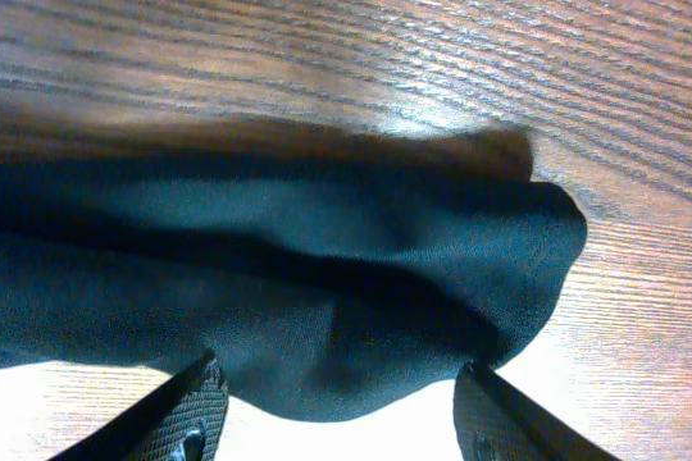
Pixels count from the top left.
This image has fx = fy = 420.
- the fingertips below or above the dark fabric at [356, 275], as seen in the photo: Below.
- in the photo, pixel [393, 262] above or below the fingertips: Above.
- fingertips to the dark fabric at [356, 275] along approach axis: 0.025 m.
